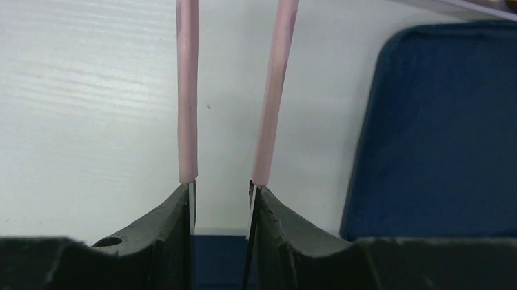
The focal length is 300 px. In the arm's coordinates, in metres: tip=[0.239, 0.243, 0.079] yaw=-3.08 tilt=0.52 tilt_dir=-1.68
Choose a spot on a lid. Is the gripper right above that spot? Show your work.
Lid: pixel (437, 122)
Going straight down, the gripper lands at: (213, 137)
Gap right in the image ≈ 0.167 m
Gap up in the image ≈ 0.010 m
Image right, in the arm's axes = (cos(yaw), sin(yaw)) = (cos(-3.08), sin(-3.08)) = (-0.998, -0.062)
Image up, in the arm's axes = (-sin(yaw), cos(yaw)) = (0.062, -0.998)
Move = gap right · image right + gap up · image up = 0.167 · (-0.998, -0.062) + 0.010 · (0.062, -0.998) = (-0.166, -0.020) m
Target = tip + move = (0.239, 0.243) + (-0.166, -0.020) = (0.073, 0.223) m
Length of the move = √((-0.166)² + (-0.020)²) = 0.167 m
Lined up (within 0.02 m)? 0.167 ≥ 0.02, so no
